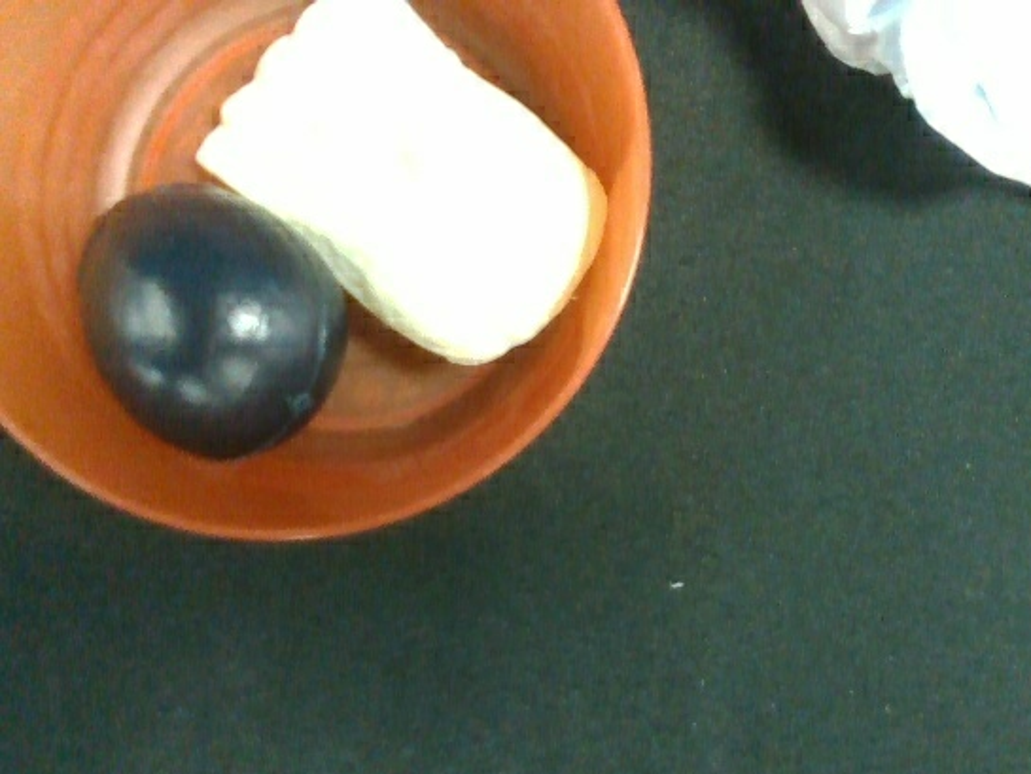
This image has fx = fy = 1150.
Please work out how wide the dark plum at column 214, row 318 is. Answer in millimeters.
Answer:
49 millimeters or so.
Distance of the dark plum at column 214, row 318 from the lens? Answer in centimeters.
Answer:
Around 19.0 centimeters.
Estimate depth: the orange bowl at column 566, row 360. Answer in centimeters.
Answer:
Estimated at 19.2 centimeters.
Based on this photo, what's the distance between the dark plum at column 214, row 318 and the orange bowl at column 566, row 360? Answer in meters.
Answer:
It comes to 0.058 meters.
